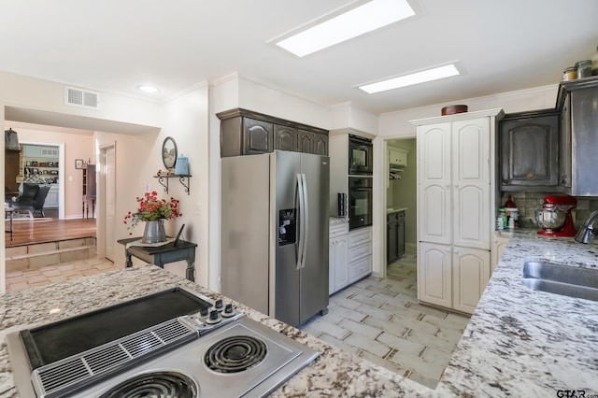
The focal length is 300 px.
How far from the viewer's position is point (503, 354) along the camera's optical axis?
895 millimetres

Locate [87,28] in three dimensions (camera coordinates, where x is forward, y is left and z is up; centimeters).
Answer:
(205, 145, 117)

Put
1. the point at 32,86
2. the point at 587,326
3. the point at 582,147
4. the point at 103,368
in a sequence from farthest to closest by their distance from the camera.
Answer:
the point at 32,86, the point at 582,147, the point at 587,326, the point at 103,368

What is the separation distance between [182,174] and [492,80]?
3363 mm

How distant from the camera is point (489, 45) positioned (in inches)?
89.3

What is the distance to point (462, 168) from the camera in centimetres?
324

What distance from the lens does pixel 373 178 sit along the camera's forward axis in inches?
179

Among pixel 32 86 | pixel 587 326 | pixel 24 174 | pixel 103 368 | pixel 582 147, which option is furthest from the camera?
pixel 24 174

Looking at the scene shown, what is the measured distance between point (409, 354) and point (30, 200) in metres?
8.10

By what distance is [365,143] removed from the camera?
14.4 ft

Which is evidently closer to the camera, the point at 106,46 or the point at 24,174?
the point at 106,46

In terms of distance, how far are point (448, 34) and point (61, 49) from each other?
9.68ft

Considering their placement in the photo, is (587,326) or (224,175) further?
(224,175)

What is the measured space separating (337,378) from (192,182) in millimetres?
2944

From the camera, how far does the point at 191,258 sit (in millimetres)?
3213

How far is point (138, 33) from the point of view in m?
2.10

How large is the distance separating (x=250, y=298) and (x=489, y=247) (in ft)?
8.17

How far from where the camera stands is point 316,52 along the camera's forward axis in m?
2.40

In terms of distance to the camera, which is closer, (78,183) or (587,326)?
(587,326)

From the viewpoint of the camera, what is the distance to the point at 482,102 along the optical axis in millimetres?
3561

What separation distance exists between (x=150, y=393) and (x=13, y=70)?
3394 mm

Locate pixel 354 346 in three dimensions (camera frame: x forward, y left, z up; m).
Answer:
(2.65, -0.49, -1.30)

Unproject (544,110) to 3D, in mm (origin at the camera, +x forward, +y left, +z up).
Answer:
(3043, -2496, 898)
